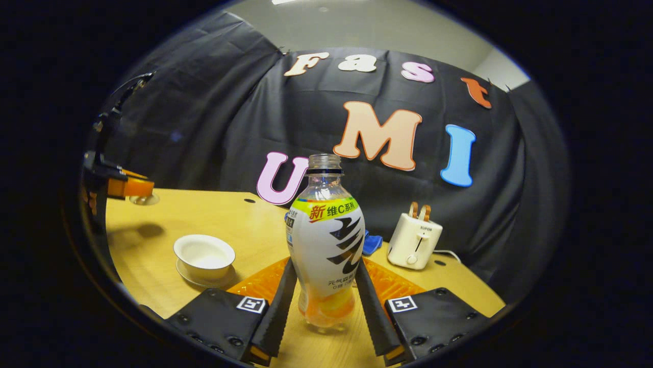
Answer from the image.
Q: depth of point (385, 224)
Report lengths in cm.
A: 66 cm
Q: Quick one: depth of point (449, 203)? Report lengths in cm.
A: 55 cm
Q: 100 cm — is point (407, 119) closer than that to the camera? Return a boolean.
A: True
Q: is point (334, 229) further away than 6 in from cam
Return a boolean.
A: False
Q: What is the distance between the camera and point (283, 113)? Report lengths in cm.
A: 88 cm
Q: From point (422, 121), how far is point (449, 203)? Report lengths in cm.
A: 44 cm
